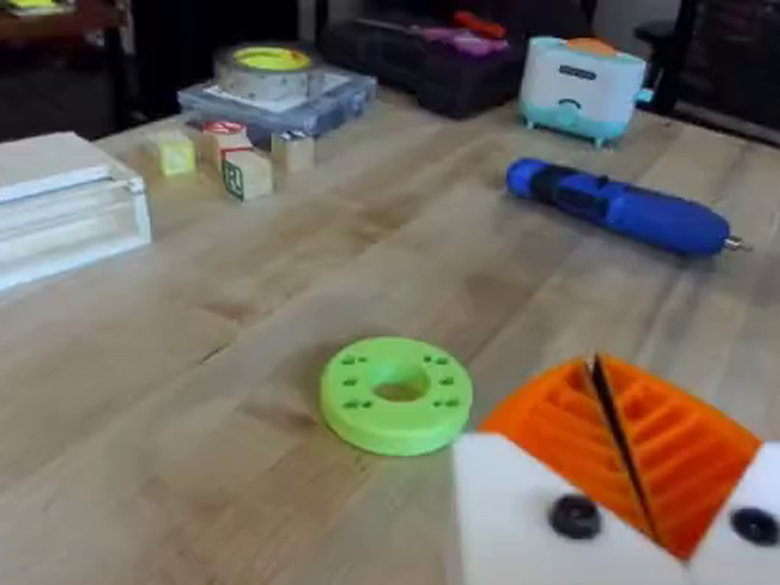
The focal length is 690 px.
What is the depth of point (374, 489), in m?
0.36
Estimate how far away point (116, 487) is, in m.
0.34
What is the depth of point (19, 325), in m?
0.43
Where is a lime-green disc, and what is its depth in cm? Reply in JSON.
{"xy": [395, 380], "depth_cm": 42.4}
